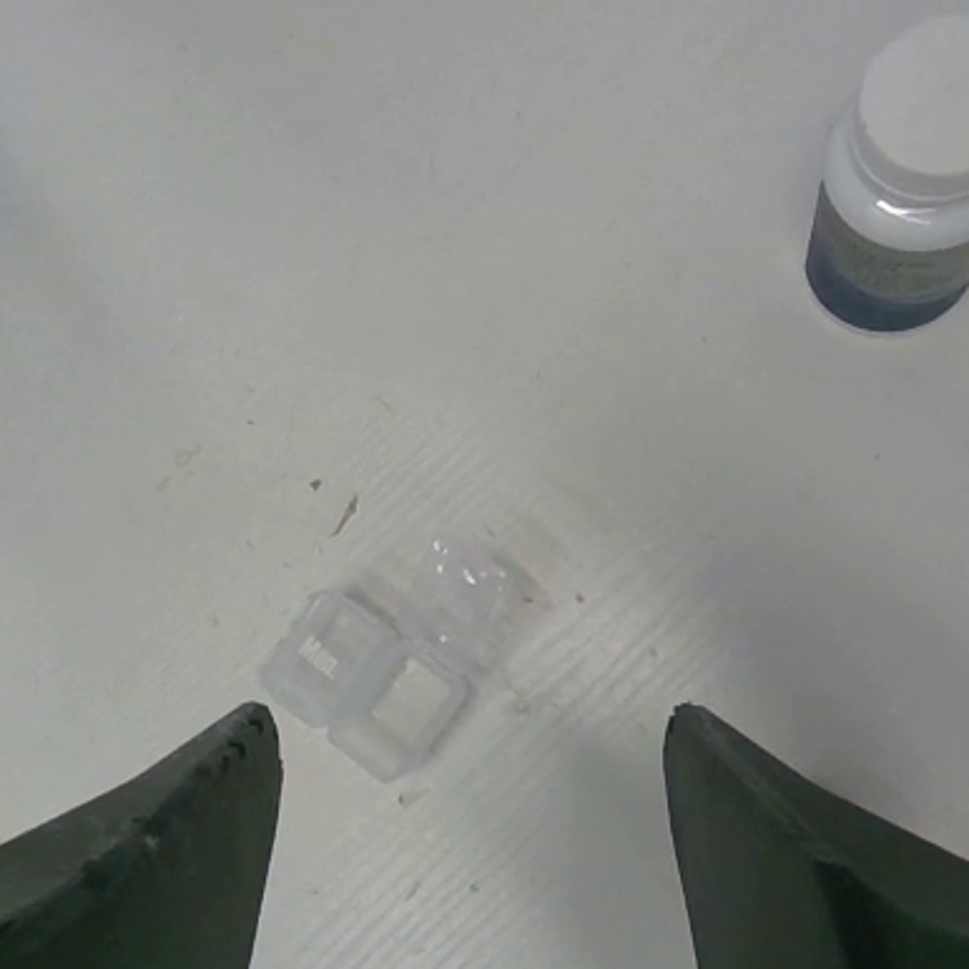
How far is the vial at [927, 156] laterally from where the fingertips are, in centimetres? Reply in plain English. Relative to the jaws, the side-to-side position of the vial at [927, 156] is 10.2 centimetres right.
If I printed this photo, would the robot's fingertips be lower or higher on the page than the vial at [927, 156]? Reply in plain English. In the photo, the robot's fingertips appear lower than the vial at [927, 156].
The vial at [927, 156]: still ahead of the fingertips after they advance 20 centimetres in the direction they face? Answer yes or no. no
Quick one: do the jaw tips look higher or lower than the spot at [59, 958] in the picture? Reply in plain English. In the picture, the jaw tips appear higher than the spot at [59, 958].
